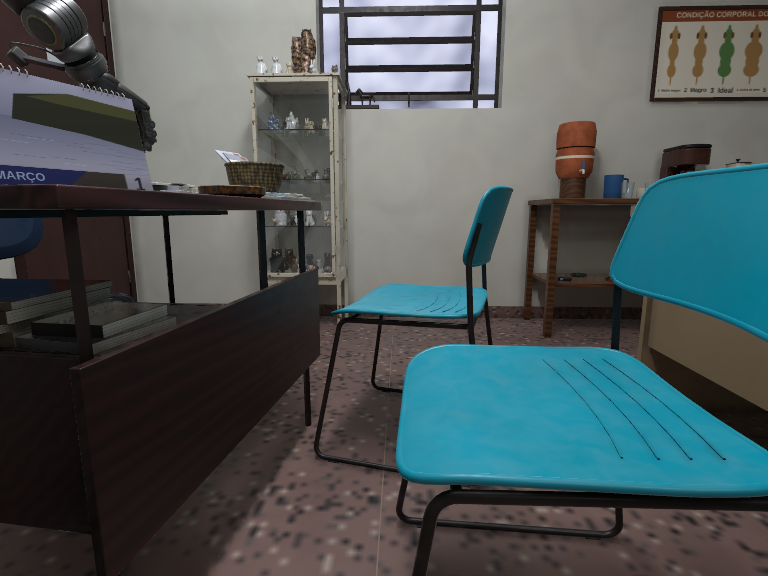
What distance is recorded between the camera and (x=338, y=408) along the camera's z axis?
163.4 centimetres

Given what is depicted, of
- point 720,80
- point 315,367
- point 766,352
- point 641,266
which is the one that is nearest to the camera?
point 641,266

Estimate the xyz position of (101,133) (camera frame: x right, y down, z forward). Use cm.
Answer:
(-43.3, -23.7, 66.6)

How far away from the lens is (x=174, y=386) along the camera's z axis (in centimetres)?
71.7

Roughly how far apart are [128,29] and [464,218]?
2.48 meters

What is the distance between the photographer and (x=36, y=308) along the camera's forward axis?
68.2 centimetres

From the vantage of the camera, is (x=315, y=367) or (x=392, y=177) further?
(x=392, y=177)

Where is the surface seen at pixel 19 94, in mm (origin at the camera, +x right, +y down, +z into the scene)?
(-483, -257, 577)

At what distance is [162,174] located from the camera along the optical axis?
2938mm

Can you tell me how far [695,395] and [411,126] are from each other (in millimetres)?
2124

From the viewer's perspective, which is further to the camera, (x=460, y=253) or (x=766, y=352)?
(x=460, y=253)

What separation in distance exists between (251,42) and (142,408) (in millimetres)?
2793

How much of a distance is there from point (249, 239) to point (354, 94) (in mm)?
1211

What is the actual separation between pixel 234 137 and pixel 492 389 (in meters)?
2.72

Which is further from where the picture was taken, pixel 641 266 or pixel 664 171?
pixel 664 171

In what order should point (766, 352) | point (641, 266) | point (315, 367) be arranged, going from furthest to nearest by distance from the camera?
point (315, 367)
point (766, 352)
point (641, 266)

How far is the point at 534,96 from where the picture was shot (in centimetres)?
276.2

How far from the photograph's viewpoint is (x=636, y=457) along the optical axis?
50.4 centimetres

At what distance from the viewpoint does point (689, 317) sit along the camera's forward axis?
134.8 centimetres

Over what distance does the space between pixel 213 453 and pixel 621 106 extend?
119.17 inches

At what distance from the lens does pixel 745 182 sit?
62.6cm

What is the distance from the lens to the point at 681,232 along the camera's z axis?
2.369 feet

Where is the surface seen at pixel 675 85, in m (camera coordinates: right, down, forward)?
(1.816, -1.262, 2.710)
